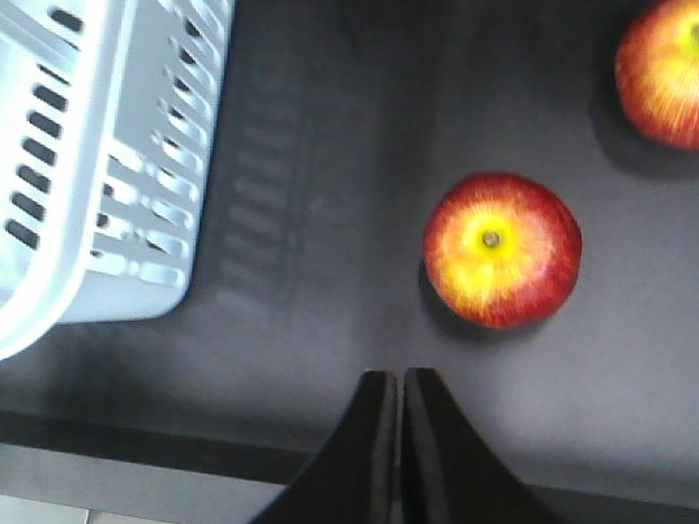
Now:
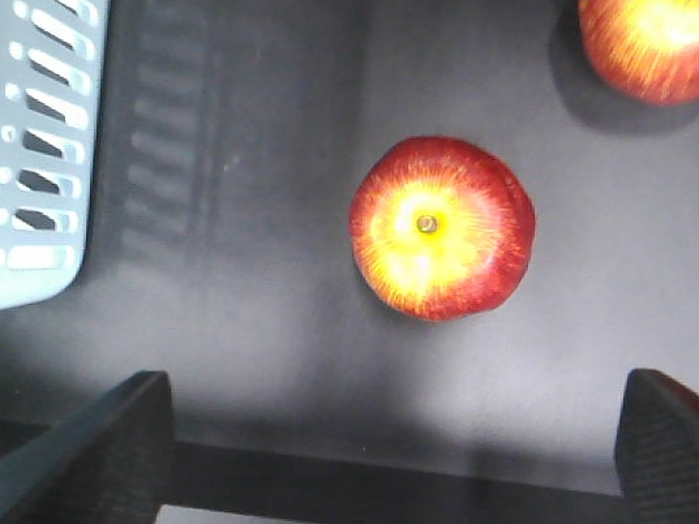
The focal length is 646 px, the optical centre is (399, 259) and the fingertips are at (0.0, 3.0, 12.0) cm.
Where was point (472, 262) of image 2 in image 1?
[529, 270]
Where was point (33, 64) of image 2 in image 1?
[169, 118]
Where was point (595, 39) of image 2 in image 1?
[629, 95]
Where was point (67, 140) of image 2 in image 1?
[187, 181]
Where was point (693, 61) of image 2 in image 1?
out of view
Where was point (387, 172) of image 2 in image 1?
[457, 197]
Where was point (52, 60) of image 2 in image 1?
[183, 116]
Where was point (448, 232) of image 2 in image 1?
[508, 245]
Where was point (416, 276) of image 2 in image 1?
[481, 283]
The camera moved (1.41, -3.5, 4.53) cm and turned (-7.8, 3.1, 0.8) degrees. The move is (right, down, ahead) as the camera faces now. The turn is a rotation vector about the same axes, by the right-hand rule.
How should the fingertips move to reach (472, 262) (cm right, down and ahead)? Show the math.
Match in image 1: (529, 270)
Lens distortion: small
With the camera's turn undone = (529, 270) rotated by (7.8, -3.1, -0.8) degrees = (493, 180)
Shift in y = 180 - 262 = -82 px
Pixels from centre = 180 - 259 = -79 px
Depth = (focal length × move down - pixels from centre × move ahead) / shift = (646 × (-3.5) - (-79) × 4.53) / (-82) = (-2261 - (-357.87)) / (-82) = -1903.13 / (-82) = 23.2 cm
Right of the camera = (x - centre x) × depth / focal length = (472 - 399) × 23.2 / 646 = 2.6 cm
Down from the camera = (y - centre y) × depth / focal length = (262 - 259) × 23.2 / 646 = 0.1 cm
Offset = (right, down, depth) - fingertips = (2.6, 0.1, 23.2) - (0.0, 3.0, 12.0) = (2.6, -2.9, 11.2) cm
Is that point where the fingertips would close? no
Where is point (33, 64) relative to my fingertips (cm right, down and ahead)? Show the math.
Match in image 1: (169, 118)
Lens distortion: small
With the camera's turn undone = (169, 118) rotated by (7.8, -3.1, -0.8) degrees = (116, 22)
Shift in x = 116 - 33 = 83 px
Pixels from centre = 116 - 399 = -283 px
Depth = (focal length × move right - pixels from centre × move ahead) / shift = (646 × 1.41 - (-283) × 4.53) / 83 = (910.86 - (-1281.99)) / 83 = 2192.85 / 83 = 26.4 cm
Right of the camera ≈ -14.8 cm
Down from the camera ≈ -7.9 cm
Offset = (right, down, depth) - fingertips = (-14.8, -7.9, 26.4) - (0.0, 3.0, 12.0) = (-14.8, -10.9, 14.4) cm
Is that point where the fingertips would close? no
